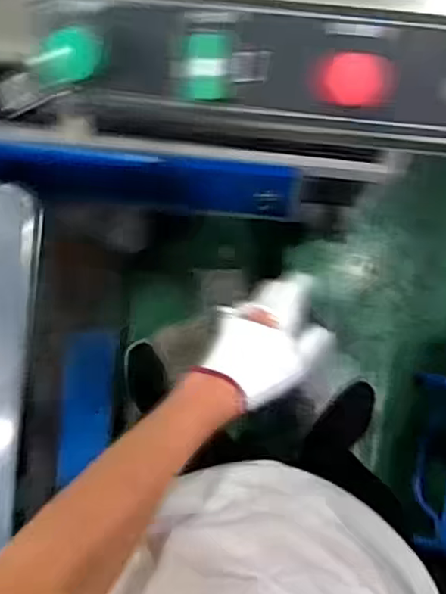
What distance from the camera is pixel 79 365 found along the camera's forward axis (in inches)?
42.54

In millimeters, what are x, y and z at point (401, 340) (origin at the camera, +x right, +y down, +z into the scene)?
(418, 102, 1388)

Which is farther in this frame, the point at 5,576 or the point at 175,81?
the point at 175,81

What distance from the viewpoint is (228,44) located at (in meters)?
0.50

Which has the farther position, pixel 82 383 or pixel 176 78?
pixel 82 383

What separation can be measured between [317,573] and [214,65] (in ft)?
1.33

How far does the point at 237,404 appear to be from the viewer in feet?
1.74

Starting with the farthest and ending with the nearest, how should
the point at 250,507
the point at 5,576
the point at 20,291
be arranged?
the point at 20,291 > the point at 250,507 > the point at 5,576

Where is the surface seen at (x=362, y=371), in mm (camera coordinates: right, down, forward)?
(344, 183, 1464)

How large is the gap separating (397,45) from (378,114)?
0.06m

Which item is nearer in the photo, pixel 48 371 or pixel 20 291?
pixel 20 291

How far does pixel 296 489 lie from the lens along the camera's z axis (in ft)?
1.74

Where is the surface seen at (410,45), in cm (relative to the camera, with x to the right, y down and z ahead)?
(15.3, -20.4, 48.8)

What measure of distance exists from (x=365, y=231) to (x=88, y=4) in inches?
38.59

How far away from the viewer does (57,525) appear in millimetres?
394

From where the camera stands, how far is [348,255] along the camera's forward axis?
4.627ft

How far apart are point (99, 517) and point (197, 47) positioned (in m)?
0.37

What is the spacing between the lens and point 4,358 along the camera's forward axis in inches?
30.71

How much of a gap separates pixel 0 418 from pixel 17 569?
432 mm

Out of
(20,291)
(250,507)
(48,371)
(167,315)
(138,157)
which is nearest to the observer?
(250,507)

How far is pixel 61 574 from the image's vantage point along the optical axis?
1.201ft

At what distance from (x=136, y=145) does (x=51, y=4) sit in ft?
1.17

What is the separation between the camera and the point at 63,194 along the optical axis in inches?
49.14
